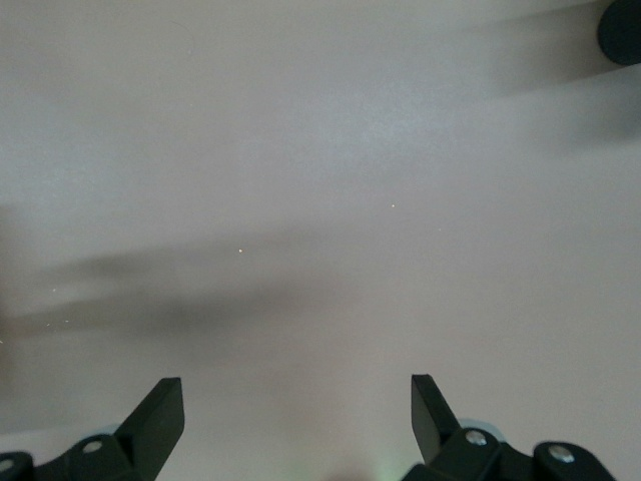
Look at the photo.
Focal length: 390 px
What's the depth to the spot at pixel <498, 43>? Measure in centimetres. Reply in plain English. The spot at pixel <498, 43> appears at a camera distance of 53.9cm.
The spot at pixel <173, 145> vs the spot at pixel <69, 458>: is the first one farther from the camera? yes
Camera-to-spot at pixel <623, 316> range? Measure in centimetres. Reply in plain English. The range from the camera to the spot at pixel <623, 316> is 61.1cm.
I'm wondering how far the spot at pixel <331, 343> is from the spot at pixel <608, 389>. Measure in centimetres. Reply in plain English. The spot at pixel <608, 389> and the spot at pixel <331, 343> sit about 46.6cm from each other.
Please report the distance between the lens and the spot at pixel <186, 34>. Measure in centimetres. Reply in plain English. From where the picture was taken, the spot at pixel <186, 34> is about 54.3cm away.
How far is the spot at pixel <608, 389> from where the picture was taken? Measure in centimetres. Reply in plain English. The z-distance from the camera to the spot at pixel <608, 389> is 63.4cm.
How far is the spot at pixel <331, 343> from me, looking through this camera? Measure in centimetres. Reply in plain English. From where the picture was taken, the spot at pixel <331, 343> is about 62.5cm away.
